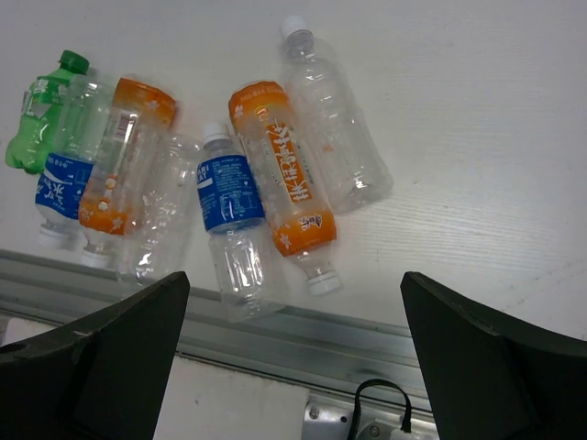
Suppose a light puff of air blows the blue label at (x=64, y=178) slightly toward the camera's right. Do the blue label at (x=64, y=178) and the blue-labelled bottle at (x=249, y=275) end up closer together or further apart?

closer together

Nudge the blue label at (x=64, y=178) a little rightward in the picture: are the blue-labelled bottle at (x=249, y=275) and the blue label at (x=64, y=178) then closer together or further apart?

closer together

